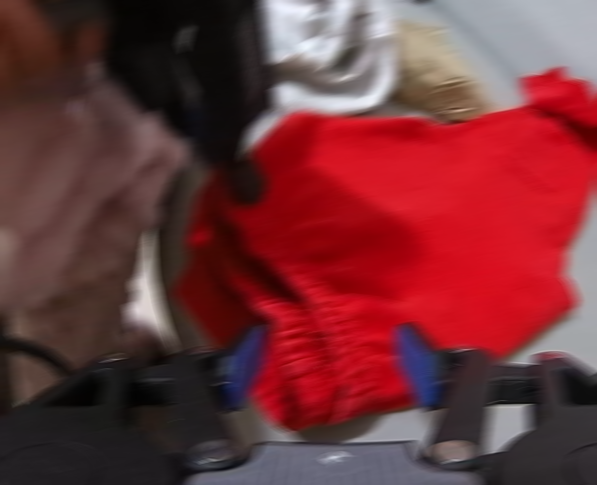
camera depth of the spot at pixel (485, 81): 55.0 centimetres
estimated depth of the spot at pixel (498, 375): 8.0 centimetres
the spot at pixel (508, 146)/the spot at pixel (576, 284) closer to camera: the spot at pixel (576, 284)
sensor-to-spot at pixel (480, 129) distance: 42.4 centimetres
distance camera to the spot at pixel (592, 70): 51.1 centimetres
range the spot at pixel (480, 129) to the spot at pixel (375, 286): 28.7 centimetres
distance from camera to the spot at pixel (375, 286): 24.5 centimetres
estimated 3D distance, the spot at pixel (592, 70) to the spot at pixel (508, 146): 31.5 centimetres
